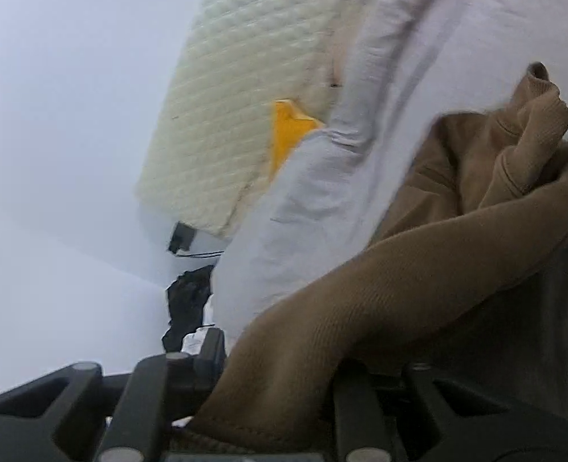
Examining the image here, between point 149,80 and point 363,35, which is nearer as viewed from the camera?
point 363,35

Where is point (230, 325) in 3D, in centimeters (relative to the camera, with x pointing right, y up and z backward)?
(-14.7, -26.0, -114.5)

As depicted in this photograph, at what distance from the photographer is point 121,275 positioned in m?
1.771

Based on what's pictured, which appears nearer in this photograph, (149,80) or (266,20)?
(266,20)

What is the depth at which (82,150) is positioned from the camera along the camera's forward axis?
4.687 ft

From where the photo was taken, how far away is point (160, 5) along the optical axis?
3.729 feet

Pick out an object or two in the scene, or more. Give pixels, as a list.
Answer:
- garment [536, 129]

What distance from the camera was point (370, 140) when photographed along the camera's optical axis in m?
0.854

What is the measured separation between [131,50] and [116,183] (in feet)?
1.700

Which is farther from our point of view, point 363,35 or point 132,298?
point 132,298

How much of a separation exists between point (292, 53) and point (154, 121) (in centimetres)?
53.5

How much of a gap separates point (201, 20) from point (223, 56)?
0.417 ft

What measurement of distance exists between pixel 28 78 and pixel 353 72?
1172 mm

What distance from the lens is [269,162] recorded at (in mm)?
1322

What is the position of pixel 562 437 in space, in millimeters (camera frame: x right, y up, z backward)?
(50, -35, -56)

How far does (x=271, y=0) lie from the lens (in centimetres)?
104.5

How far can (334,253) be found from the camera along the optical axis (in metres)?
0.871

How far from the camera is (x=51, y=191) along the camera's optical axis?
60.28 inches
